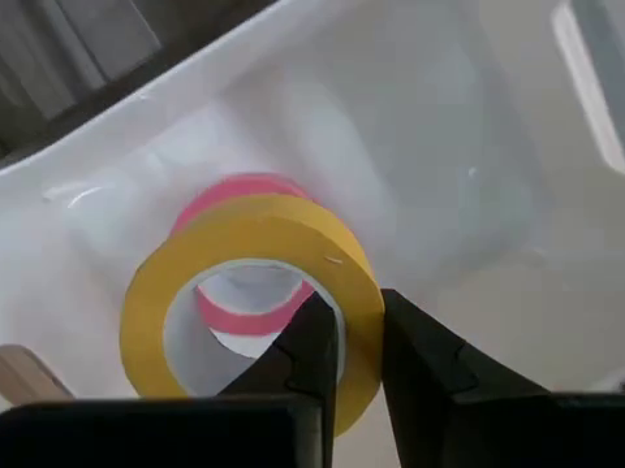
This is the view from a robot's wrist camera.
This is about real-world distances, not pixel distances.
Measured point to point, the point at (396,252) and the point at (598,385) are 86 millimetres apart.
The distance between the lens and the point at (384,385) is 91 millimetres.
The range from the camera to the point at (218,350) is 114 millimetres.
